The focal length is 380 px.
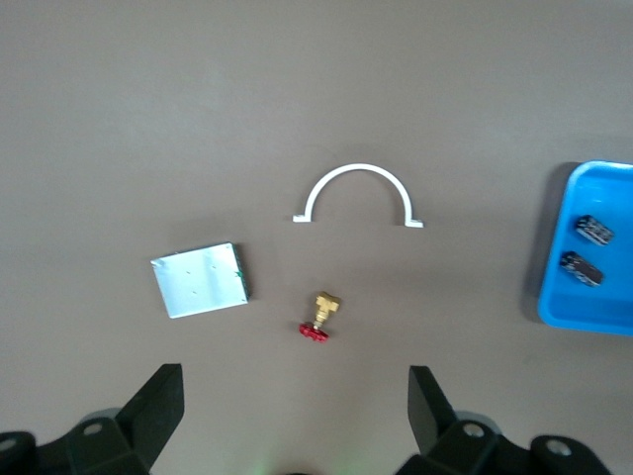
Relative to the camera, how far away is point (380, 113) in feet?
1.90

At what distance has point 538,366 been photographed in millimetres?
655

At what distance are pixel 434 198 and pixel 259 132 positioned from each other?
29.1 cm

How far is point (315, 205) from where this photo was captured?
1.992ft

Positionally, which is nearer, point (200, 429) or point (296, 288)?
point (296, 288)

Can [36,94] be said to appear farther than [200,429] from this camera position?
No

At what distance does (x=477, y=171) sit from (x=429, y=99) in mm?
133

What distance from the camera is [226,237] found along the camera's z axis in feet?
2.04

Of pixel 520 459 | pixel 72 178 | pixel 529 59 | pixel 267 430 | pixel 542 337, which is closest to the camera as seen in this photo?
pixel 520 459

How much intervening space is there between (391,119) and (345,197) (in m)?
0.14

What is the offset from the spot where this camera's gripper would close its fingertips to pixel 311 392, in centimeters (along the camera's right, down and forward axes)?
(-0.5, 20.2, 50.7)

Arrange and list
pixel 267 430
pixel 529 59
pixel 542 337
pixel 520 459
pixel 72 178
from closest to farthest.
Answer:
pixel 520 459, pixel 529 59, pixel 72 178, pixel 542 337, pixel 267 430

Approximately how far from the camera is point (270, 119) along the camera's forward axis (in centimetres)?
58.3

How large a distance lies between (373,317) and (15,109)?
2.135 feet

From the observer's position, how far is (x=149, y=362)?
666mm

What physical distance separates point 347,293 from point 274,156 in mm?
249

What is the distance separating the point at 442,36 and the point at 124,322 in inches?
26.85

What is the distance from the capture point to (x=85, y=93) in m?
0.58

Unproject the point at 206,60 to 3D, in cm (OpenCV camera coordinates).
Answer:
(-16.9, -27.0, 56.8)

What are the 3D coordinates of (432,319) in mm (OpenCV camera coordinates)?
(189, 129, 641)

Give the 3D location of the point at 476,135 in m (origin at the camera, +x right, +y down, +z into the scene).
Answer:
(0.239, -0.163, 0.581)

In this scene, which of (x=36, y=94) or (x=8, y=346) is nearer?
(x=36, y=94)

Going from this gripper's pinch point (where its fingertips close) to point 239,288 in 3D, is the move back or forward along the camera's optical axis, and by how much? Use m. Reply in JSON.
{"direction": "forward", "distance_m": 0.435}

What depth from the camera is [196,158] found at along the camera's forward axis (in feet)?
1.96

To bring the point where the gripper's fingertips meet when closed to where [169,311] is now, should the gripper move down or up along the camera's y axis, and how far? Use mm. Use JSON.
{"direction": "down", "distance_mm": 48}

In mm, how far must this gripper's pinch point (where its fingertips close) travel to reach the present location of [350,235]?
461

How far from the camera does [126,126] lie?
1.929 ft
